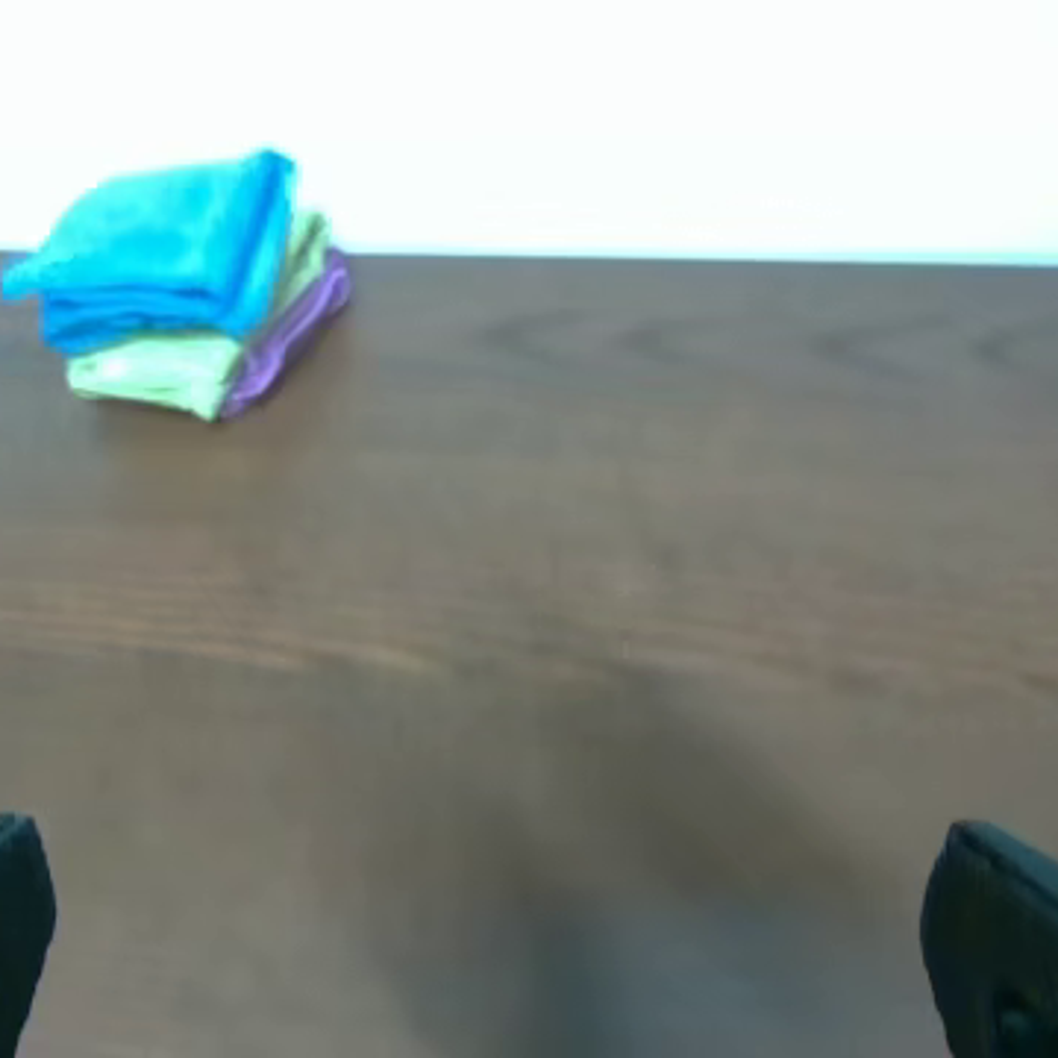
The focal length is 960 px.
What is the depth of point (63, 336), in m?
0.508
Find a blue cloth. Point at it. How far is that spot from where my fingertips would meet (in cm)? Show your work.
Where the fingertips would meet: pixel (469, 869), depth ~ 9.5 cm
Blue cloth: pixel (157, 260), depth ~ 48.5 cm
Ahead = object depth - fingertip depth = 48.5 - 9.5 = 39.0 cm
Right of the fingertips ~ -16.3 cm
Down from the fingertips ~ -17.2 cm
Straight-line distance = sqrt(ahead**2 + right**2 + down**2) = sqrt(39.0**2 + (-16.3)**2 + (-17.2)**2) = 45.6 cm
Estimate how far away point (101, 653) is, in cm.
42.2
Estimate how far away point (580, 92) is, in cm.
60.6
